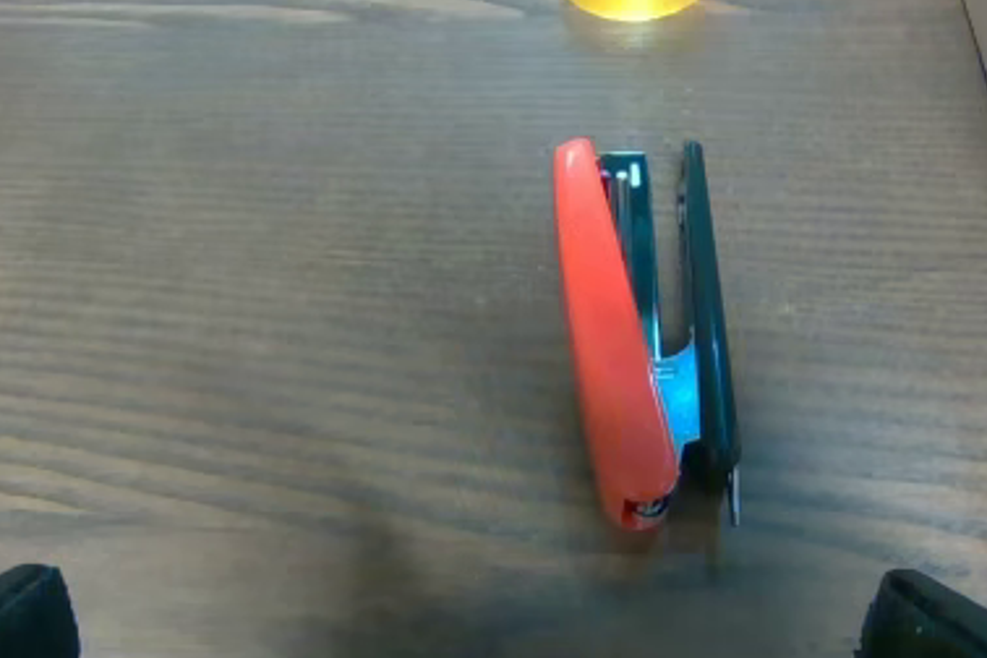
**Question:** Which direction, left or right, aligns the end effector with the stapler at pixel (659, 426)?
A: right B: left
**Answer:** A: right

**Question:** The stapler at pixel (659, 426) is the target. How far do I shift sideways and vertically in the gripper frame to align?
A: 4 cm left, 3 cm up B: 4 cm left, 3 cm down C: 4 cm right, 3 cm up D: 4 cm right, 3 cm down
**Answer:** D: 4 cm right, 3 cm down

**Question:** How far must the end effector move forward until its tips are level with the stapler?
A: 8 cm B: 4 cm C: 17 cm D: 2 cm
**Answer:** A: 8 cm

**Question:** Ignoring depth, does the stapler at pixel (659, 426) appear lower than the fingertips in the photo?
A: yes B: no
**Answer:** B: no

